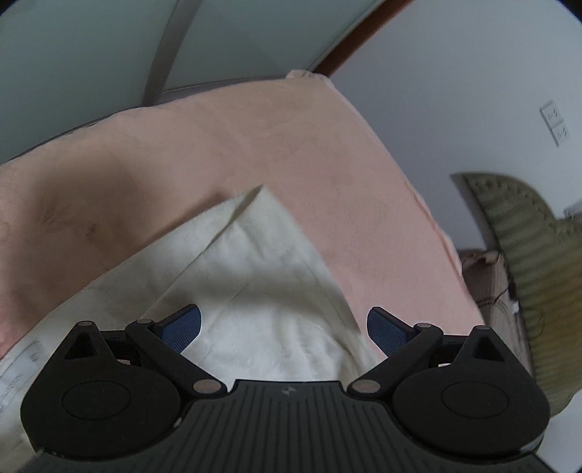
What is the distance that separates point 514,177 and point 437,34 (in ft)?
2.123

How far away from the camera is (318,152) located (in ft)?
0.885

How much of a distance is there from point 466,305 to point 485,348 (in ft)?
1.215

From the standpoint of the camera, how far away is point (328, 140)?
28.6 centimetres

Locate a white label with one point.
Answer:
[22,371]

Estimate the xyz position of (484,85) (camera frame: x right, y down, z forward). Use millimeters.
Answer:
(758, -598, 697)

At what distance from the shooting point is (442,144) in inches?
36.62

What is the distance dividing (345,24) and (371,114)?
0.417m

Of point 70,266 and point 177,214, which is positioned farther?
point 177,214

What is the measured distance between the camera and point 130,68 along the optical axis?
41.4 centimetres

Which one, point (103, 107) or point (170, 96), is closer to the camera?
point (103, 107)

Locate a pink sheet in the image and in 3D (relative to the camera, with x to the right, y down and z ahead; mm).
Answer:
(255,146), at (-28, -83, 225)

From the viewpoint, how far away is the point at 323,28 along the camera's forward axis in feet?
2.420

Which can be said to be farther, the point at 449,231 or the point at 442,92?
the point at 449,231

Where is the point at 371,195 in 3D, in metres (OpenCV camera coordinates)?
(0.095, -0.051, 0.291)

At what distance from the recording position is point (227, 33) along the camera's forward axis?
52.4 cm

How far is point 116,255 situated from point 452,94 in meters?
1.157

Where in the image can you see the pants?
[251,291]

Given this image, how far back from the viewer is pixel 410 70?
84.5 centimetres

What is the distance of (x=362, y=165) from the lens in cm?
30.2
